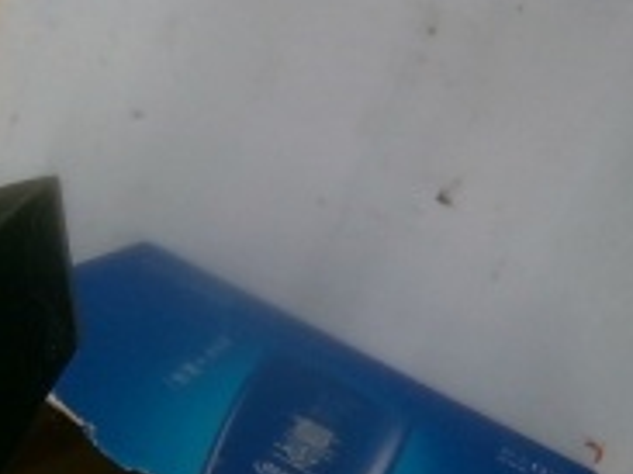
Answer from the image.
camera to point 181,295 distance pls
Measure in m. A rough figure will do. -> I'd say 0.34 meters.
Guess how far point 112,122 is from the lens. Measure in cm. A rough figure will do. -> That's 37 centimeters.
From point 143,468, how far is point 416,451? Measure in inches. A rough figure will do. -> 5 inches
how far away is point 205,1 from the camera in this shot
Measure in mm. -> Around 351 millimeters.
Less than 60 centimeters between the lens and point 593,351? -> yes
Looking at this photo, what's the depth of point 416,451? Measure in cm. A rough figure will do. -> 29 centimeters from the camera.
